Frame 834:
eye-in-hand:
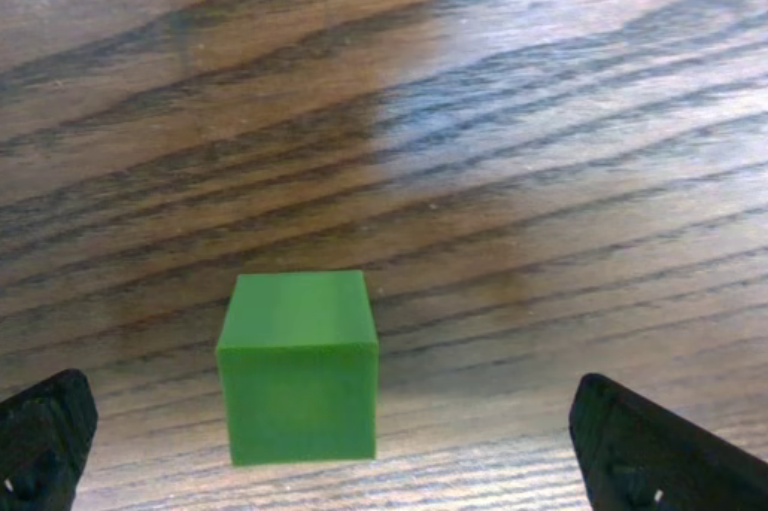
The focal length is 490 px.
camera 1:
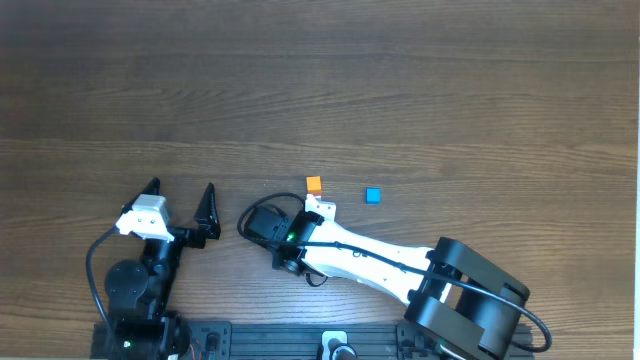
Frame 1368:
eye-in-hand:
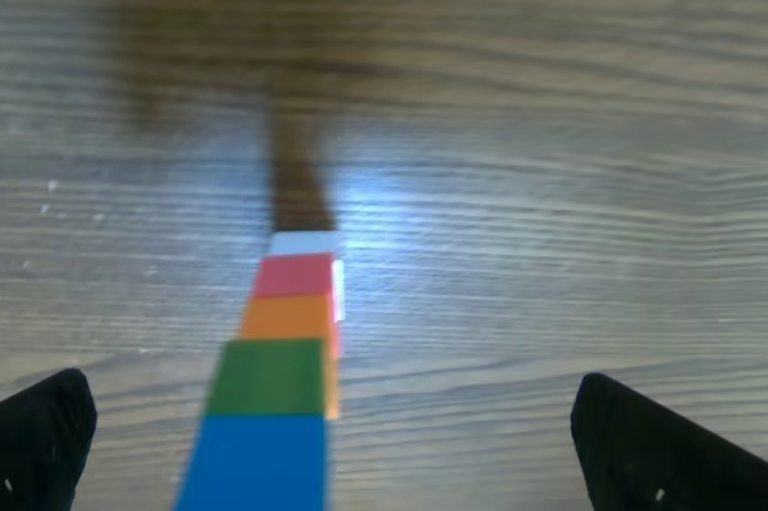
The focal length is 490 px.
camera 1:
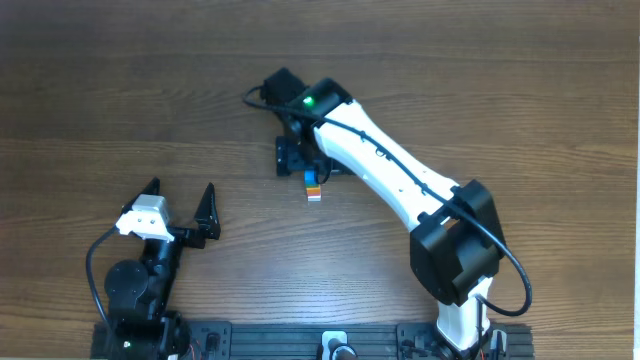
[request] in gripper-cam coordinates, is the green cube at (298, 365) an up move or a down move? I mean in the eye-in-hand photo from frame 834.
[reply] Up.
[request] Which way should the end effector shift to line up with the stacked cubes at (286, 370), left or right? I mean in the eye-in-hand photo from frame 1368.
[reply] Left.
